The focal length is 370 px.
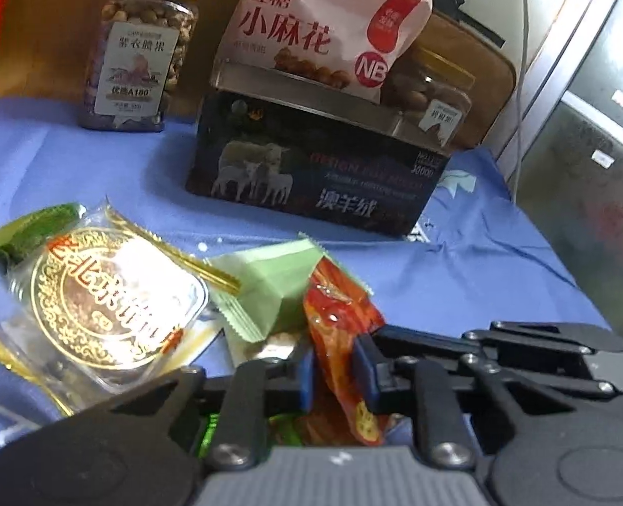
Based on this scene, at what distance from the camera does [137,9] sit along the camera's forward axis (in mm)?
240

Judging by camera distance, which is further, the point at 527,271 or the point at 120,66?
the point at 527,271

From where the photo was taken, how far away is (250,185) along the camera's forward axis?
0.270 metres

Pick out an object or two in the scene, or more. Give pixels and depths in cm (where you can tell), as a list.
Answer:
- darker green packet (29, 230): 15.7 cm
- pale green sachet (274, 290)
- blue cloth (81, 172): 22.8 cm
- pink bag (332, 37): 33.8 cm
- clear round pastry pack (111, 307)
- dark tin box (317, 167): 27.0 cm

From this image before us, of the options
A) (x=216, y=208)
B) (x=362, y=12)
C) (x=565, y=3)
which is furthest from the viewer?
(x=565, y=3)

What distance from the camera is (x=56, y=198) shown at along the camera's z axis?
0.195 m

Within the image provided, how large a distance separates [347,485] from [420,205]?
0.930ft

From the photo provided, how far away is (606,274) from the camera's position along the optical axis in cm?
47.1

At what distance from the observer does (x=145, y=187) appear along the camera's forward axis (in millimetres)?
244

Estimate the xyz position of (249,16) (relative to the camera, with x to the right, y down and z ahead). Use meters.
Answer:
(-0.067, -0.235, 0.315)

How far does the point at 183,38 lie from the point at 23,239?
224 millimetres

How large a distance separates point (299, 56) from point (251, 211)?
0.604 ft

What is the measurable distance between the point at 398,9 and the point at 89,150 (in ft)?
1.157

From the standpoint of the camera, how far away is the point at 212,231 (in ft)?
0.765

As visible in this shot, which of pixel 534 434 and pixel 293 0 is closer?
pixel 534 434

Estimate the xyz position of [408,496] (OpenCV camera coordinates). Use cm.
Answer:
(1.4, 3.8, 4.7)

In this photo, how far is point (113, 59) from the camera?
255 millimetres

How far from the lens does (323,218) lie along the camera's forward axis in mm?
300
